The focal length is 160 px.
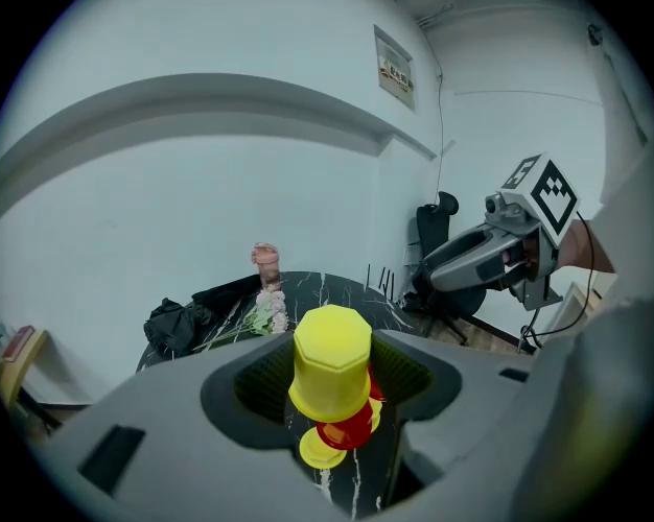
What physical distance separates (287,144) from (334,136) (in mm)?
272

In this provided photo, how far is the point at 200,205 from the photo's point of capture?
0.474m

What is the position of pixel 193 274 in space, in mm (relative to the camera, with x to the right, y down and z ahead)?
(-542, 57, 531)

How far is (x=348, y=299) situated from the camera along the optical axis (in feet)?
1.803

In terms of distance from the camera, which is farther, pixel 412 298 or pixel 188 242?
pixel 412 298

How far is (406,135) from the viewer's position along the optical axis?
2.475 feet

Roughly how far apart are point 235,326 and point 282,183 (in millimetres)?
581

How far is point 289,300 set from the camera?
542 millimetres

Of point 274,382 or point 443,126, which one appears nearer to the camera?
point 274,382

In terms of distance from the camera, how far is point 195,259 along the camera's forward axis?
0.522m

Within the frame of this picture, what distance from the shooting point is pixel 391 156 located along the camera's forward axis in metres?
0.819

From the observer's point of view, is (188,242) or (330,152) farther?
(330,152)

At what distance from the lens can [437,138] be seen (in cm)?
96.1

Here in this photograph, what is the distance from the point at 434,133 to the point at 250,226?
1535 mm

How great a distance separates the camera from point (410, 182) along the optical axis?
3.269 feet

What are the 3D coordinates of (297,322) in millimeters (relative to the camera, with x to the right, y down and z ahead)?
(-87, 180, 443)

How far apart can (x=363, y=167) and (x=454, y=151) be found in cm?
95.5
